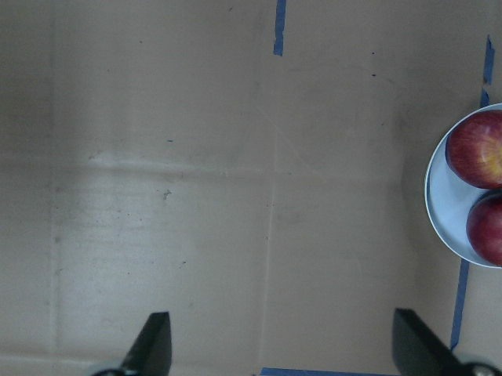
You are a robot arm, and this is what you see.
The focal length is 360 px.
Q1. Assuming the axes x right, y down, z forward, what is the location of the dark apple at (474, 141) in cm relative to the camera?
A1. (20.9, -4.5, 34.1)

